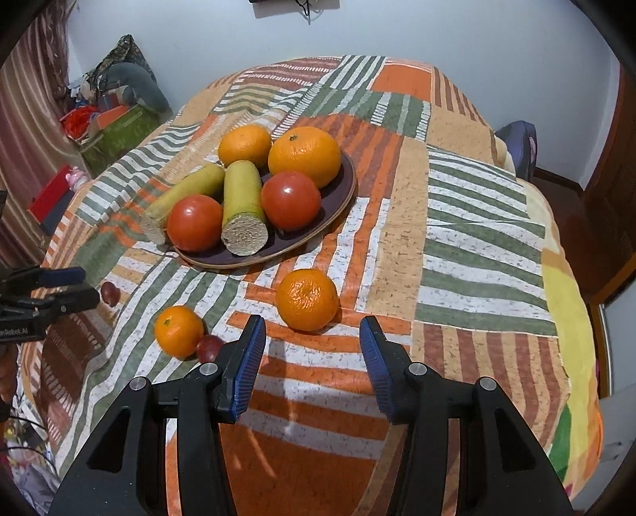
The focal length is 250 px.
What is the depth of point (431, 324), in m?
0.145
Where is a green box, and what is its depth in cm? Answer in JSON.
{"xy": [119, 135], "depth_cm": 96.3}
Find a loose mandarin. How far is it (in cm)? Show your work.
Pixel: (307, 300)
Opposite edges: (286, 275), (328, 325)
Apparent size = √((328 − 286)² + (325 − 275)²) = 65 px
Actual size ≈ 3.8 cm
Depth = focal length × actual size ÷ apparent size = 250 × 3.8 ÷ 65 = 14.6 cm
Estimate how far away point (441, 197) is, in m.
0.202
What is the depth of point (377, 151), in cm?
26.2
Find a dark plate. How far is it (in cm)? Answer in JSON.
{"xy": [342, 199], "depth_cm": 19.7}
